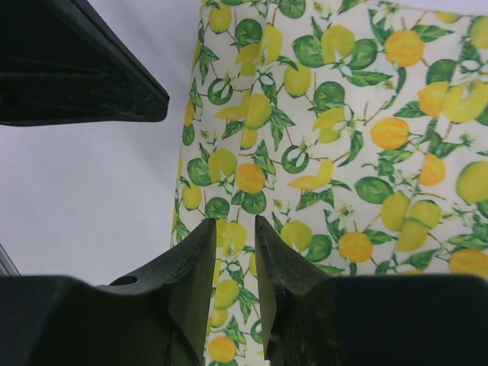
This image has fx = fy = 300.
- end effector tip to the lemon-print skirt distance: 10.1 centimetres
